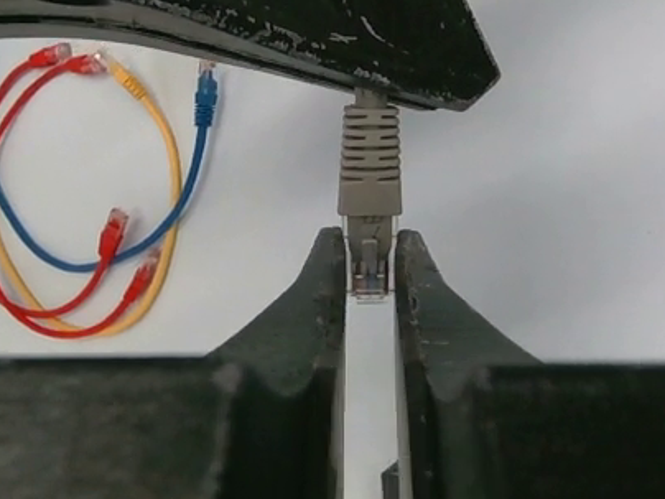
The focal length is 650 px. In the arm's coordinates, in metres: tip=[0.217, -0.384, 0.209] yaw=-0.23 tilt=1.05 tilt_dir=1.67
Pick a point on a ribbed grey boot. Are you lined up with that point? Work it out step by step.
Ribbed grey boot: pixel (371, 163)
Where the gripper would land if it went straight down: (572, 227)
Error right in the picture ~ 0.015 m (measured in the arm's xy plane; from this camera angle, the point appears left of the landing spot)
Error up in the picture ~ 0.016 m
Picture right, in the arm's axes = (cos(yaw), sin(yaw)) = (cos(-0.23), sin(-0.23)) = (0.974, -0.228)
Picture up, in the arm's axes = (-sin(yaw), cos(yaw)) = (0.228, 0.974)
Move = error right * picture right + error up * picture up = 0.015 * (0.974, -0.228) + 0.016 * (0.228, 0.974) = (0.018, 0.012) m
Target = tip + move = (0.217, -0.384) + (0.018, 0.012) = (0.235, -0.372) m
Length of the move = sqrt(0.018**2 + 0.012**2) = 0.022 m
Lined up (within 0.02 m)? 0.022 >= 0.02, so no
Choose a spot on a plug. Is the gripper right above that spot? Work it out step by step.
Plug: pixel (371, 261)
Where the gripper would land if it went straight down: (572, 227)
Error right in the picture ~ 0.013 m (measured in the arm's xy plane; from this camera angle, the point appears left of the landing spot)
Error up in the picture ~ -0.002 m
Picture right, in the arm's axes = (cos(yaw), sin(yaw)) = (cos(-0.23), sin(-0.23)) = (0.974, -0.228)
Picture up, in the arm's axes = (-sin(yaw), cos(yaw)) = (0.228, 0.974)
Move = error right * picture right + error up * picture up = 0.013 * (0.974, -0.228) + (-0.002) * (0.228, 0.974) = (0.012, -0.005) m
Target = tip + move = (0.217, -0.384) + (0.012, -0.005) = (0.229, -0.389) m
Length of the move = sqrt(0.012**2 + (-0.005)**2) = 0.013 m
Lined up (within 0.02 m)? 0.013 < 0.02, so yes
